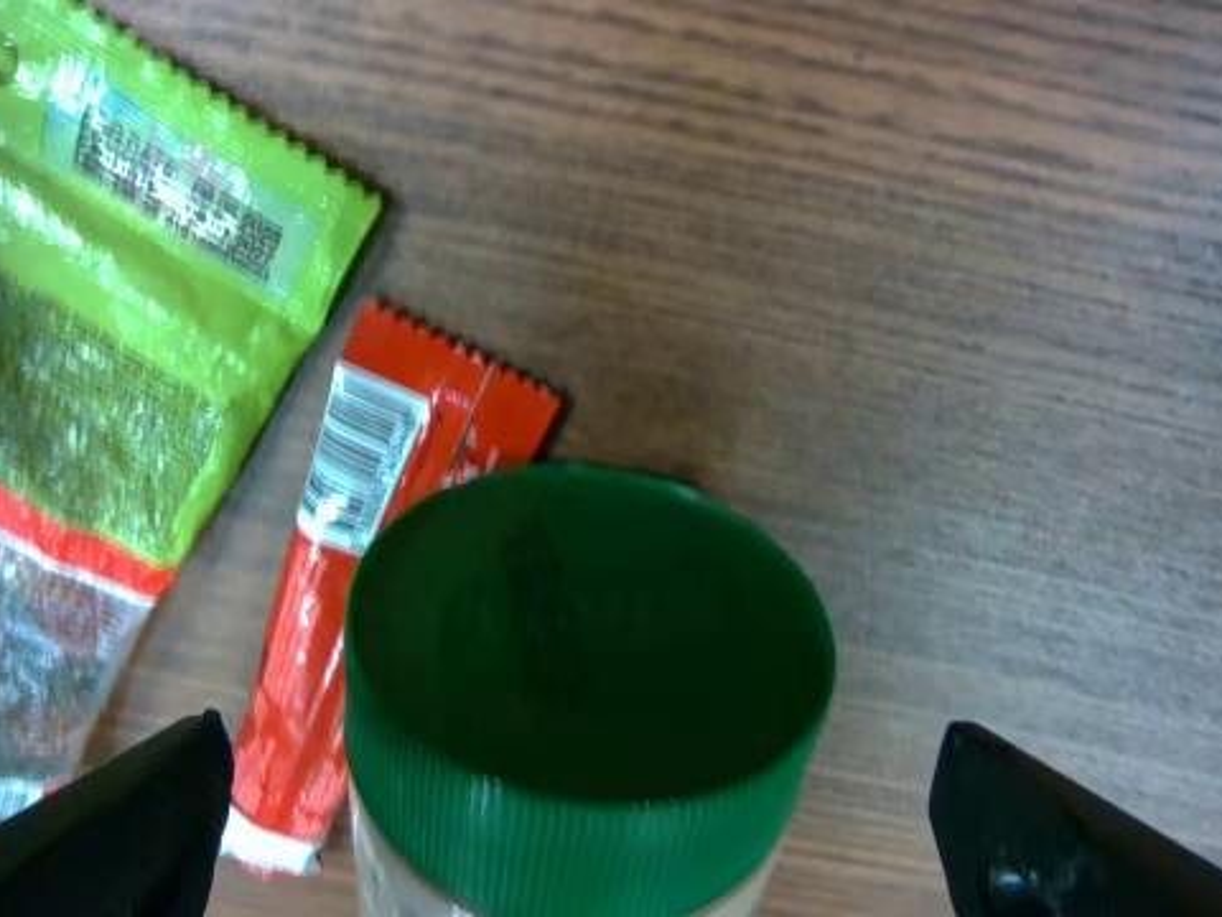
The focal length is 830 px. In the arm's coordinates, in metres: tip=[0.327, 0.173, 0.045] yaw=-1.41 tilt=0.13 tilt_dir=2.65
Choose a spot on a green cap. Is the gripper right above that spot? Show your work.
Green cap: at (591, 658)
Spot straight below the gripper: (578, 759)
Error right in the picture: about 0.001 m
Error up in the picture: about 0.004 m
Picture right, in the arm's axes = (cos(yaw), sin(yaw)) = (cos(-1.41), sin(-1.41)) = (0.160, -0.987)
Picture up, in the arm's axes = (-sin(yaw), cos(yaw)) = (0.987, 0.160)
Move = error right * picture right + error up * picture up = 0.001 * (0.160, -0.987) + 0.004 * (0.987, 0.160) = (0.004, 0.000) m
New position = tip + move = (0.327, 0.173) + (0.004, 0.000) = (0.331, 0.173) m
Distance to move = sqrt(0.004^2 + 0.000^2) = 0.004 m
Lined up (within 0.02 m)? 0.004 < 0.02, so yes
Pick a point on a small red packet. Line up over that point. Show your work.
Small red packet: at (439, 419)
Spot straight below the gripper: (578, 759)
Error right in the picture: about -0.027 m
Error up in the picture: about 0.016 m
Picture right, in the arm's axes = (cos(yaw), sin(yaw)) = (cos(-1.41), sin(-1.41)) = (0.160, -0.987)
Picture up, in the arm's axes = (-sin(yaw), cos(yaw)) = (0.987, 0.160)
Move = error right * picture right + error up * picture up = -0.027 * (0.160, -0.987) + 0.016 * (0.987, 0.160) = (0.011, 0.029) m
New position = tip + move = (0.327, 0.173) + (0.011, 0.029) = (0.338, 0.202) m
Distance to move = sqrt(0.011^2 + 0.029^2) = 0.031 m
Lined up to begin with (within 0.02 m)? 0.031 >= 0.02, so no
